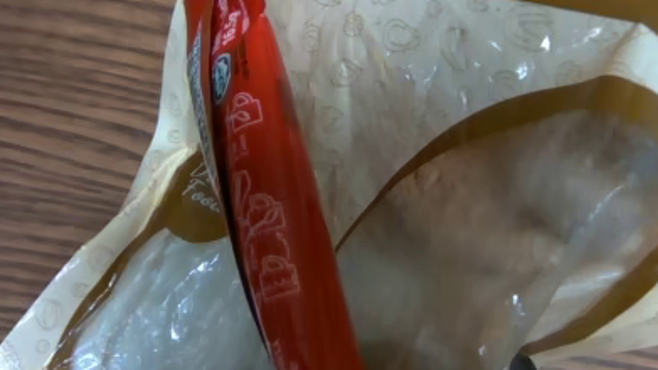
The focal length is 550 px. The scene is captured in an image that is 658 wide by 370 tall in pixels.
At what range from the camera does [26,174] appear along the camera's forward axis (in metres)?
0.14

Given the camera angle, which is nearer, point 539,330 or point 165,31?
point 539,330

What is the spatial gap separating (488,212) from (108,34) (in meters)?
0.10

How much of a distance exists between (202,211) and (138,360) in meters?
0.04

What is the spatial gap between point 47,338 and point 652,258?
0.14 m

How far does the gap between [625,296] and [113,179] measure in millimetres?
125

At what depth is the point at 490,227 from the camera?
122 millimetres

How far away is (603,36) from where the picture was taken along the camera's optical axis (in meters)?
0.13

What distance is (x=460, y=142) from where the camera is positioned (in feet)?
0.42

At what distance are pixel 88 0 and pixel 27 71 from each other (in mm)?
22

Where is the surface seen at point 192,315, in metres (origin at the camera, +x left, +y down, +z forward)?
(0.030, 0.030, 0.127)

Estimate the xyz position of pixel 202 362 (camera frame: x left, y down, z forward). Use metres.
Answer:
(0.028, 0.040, 0.125)

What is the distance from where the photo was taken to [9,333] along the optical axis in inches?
5.47

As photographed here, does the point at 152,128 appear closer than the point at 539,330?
No

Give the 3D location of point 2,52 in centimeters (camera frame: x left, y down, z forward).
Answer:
(7.8, -3.2, 14.3)

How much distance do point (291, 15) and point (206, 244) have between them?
0.06 m

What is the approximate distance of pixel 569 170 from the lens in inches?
4.91

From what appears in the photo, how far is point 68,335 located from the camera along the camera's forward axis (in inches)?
5.20

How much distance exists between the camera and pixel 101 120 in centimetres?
14.0

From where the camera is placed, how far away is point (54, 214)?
0.14 meters
